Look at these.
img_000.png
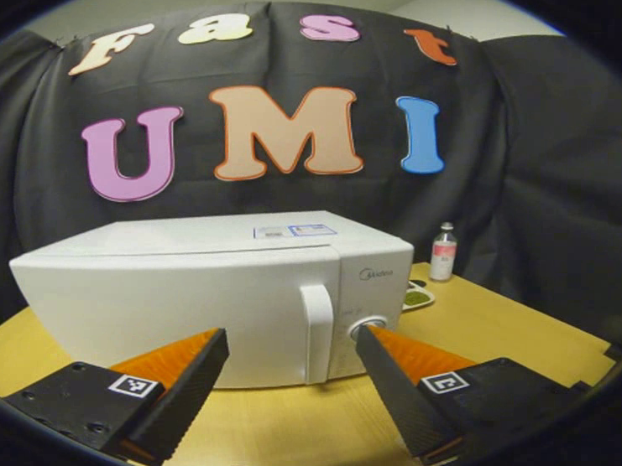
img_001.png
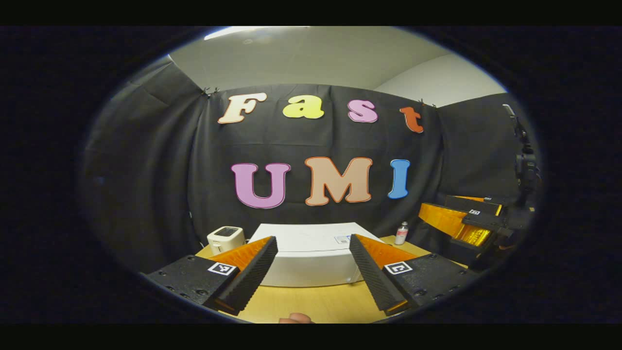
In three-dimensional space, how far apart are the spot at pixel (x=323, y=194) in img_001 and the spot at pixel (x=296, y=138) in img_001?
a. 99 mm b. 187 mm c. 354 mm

c.

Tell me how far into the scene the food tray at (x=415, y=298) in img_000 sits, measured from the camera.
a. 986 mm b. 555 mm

b.

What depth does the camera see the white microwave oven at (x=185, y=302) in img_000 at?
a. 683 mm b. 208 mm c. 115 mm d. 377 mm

b.

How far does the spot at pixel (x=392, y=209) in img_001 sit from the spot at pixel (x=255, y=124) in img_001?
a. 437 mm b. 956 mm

b.

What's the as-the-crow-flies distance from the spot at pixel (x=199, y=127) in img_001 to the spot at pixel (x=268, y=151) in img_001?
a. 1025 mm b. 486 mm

b.

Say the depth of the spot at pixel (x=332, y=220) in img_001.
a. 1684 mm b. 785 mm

b.

